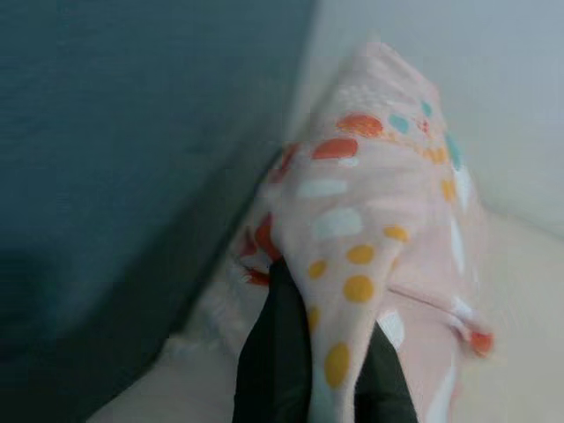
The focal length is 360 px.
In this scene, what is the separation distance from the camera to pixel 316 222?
0.092 meters

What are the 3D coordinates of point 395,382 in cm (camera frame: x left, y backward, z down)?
(-1.8, -6.1, 2.8)

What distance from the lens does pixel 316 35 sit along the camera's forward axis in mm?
636

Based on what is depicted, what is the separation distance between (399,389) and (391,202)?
6.4 centimetres

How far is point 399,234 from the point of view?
93mm

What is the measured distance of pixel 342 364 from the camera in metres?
0.070

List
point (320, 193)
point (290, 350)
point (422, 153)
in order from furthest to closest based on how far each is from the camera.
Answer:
point (422, 153), point (320, 193), point (290, 350)

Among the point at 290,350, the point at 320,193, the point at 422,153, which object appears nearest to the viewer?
the point at 290,350

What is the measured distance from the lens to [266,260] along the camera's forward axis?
12.6cm

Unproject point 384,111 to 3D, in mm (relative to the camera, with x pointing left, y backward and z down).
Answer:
(-43, -165, -46)

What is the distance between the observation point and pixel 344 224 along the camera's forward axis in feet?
0.300

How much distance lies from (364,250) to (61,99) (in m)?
0.161

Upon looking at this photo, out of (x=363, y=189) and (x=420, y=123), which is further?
(x=420, y=123)

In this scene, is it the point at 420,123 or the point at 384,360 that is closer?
the point at 384,360

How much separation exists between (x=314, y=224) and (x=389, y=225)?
22 millimetres

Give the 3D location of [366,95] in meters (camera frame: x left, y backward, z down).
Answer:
(-0.038, -0.180, -0.058)

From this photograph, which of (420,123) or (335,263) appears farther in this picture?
(420,123)

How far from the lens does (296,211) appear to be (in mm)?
97

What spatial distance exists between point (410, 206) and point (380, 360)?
0.201 feet

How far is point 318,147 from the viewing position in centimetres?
12.6

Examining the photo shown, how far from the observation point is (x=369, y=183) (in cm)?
11.6

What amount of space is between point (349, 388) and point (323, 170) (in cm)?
6.6
